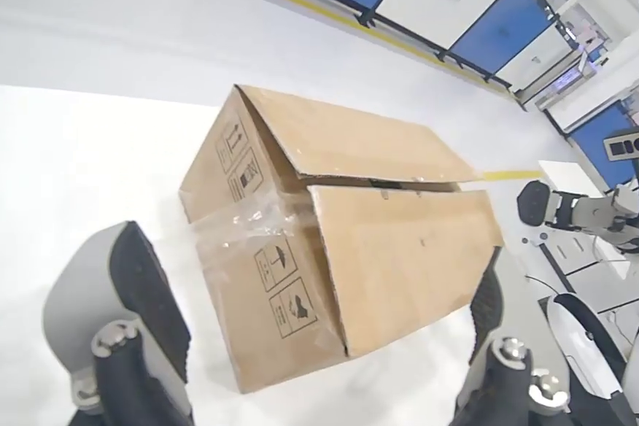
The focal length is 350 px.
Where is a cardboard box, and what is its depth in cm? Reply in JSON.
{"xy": [340, 236], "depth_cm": 24.8}
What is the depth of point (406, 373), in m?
0.47
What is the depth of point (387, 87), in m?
2.65
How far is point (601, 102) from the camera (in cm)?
540.0
